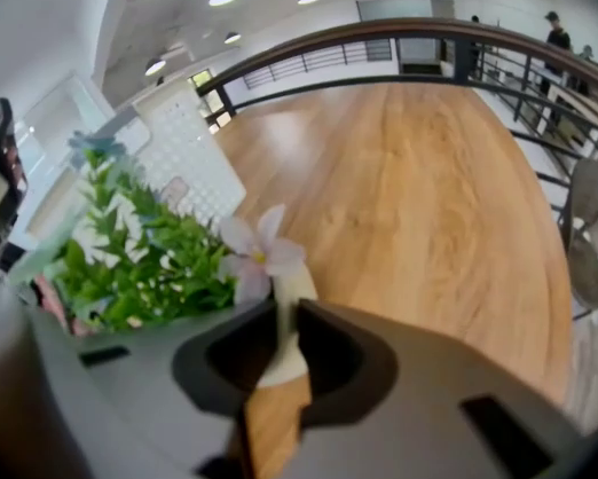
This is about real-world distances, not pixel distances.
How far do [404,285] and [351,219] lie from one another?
9.8 centimetres

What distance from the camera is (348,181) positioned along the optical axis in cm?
24.2

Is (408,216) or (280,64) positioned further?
(280,64)

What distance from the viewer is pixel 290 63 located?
4.26 metres

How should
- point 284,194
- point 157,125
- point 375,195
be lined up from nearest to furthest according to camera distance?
point 157,125
point 375,195
point 284,194

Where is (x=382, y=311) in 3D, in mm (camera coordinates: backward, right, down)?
(-149, 77, 68)

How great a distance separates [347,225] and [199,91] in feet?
4.55

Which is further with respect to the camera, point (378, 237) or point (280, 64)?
point (280, 64)

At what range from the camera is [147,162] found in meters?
0.14

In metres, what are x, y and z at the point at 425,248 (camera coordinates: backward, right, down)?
(-0.164, 0.136, 0.013)

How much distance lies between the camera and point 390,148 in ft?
0.83

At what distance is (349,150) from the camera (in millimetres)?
279

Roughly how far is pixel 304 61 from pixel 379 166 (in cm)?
716.6

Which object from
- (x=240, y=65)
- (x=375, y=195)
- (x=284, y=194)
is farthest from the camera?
(x=240, y=65)

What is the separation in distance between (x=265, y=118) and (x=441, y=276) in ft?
2.18

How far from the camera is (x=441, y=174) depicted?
0.649 feet

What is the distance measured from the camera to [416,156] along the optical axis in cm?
22.7

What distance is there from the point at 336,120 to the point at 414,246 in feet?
1.16

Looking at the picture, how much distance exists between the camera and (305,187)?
10.42 inches

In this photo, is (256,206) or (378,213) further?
(256,206)

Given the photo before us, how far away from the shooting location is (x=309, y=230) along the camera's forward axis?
0.720 ft

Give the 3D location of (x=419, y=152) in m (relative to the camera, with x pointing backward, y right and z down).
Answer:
(-0.228, 0.202, -0.135)

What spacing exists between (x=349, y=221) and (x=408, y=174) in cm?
11.9
